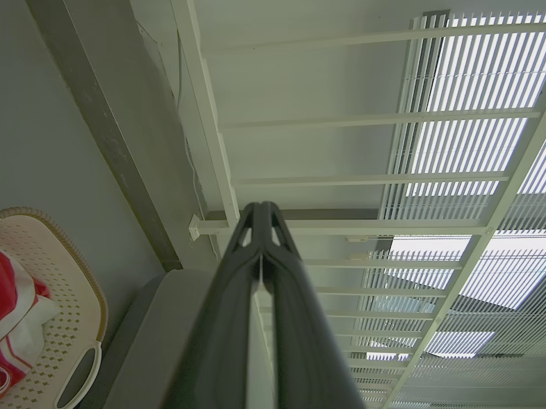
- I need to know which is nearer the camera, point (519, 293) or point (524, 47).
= point (524, 47)
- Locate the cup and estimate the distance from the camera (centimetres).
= Not in the image
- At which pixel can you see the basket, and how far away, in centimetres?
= (58, 273), 41.9cm
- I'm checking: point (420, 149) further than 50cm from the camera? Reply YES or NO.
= YES
